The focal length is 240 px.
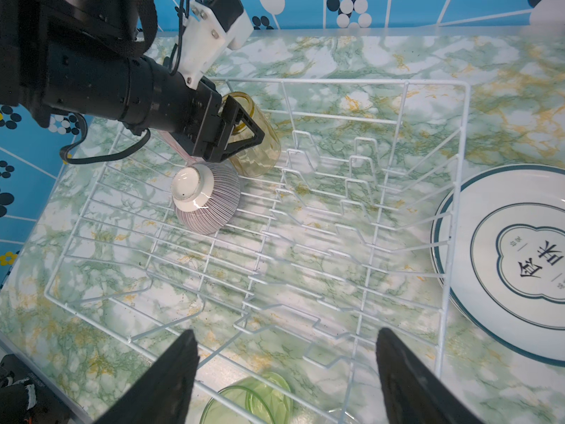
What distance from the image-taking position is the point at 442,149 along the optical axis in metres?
0.323

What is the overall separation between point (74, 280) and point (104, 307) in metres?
0.101

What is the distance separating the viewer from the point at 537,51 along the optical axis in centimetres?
31.7

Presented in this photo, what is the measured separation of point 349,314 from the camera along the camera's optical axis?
1.003 ft

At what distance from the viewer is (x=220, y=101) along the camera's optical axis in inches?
9.61

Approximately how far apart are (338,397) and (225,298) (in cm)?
18.9

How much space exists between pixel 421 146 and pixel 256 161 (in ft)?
0.784

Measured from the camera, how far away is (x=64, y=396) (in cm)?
40.2

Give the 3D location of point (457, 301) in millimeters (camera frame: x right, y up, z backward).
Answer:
(175, -84, -237)

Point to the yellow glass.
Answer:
[260,154]

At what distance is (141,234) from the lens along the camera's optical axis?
415 millimetres

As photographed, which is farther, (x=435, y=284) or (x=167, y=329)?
(x=167, y=329)

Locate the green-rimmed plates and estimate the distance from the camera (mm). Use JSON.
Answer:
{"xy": [529, 257], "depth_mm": 240}

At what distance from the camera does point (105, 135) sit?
1.841 ft

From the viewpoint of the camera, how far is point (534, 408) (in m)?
0.232

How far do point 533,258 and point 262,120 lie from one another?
1.098ft

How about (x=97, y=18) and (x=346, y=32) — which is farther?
(x=346, y=32)

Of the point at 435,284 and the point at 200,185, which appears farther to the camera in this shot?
the point at 200,185

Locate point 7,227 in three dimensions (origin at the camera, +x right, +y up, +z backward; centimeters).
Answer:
(-64.7, -3.3, -57.0)
